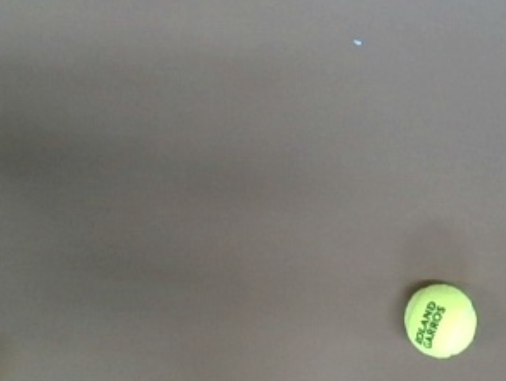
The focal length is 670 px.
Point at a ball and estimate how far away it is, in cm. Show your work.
Location: (441, 318)
Endpoints: (440, 285), (440, 357)
Apparent size = 357 - 285 = 72 px
Actual size: about 6.7 cm
Distance = focal length * actual size / apparent size = 670 * 6.7 / 72 = 62.3 cm
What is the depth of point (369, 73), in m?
0.613
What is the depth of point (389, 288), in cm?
67.1
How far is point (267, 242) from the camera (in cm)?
65.7
